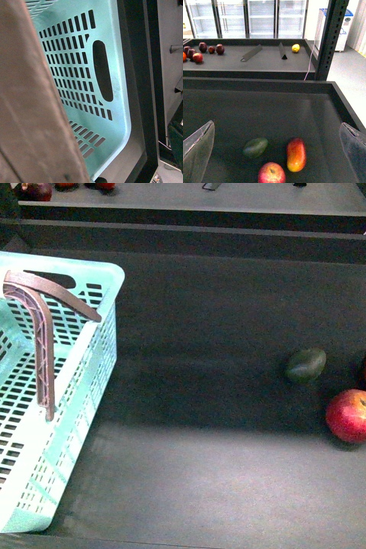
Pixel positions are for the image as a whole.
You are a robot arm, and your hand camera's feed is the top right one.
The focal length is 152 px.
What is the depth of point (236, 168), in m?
0.475
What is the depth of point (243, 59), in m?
1.199
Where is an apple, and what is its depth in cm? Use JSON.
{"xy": [271, 173], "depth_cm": 41.3}
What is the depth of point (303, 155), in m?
0.478
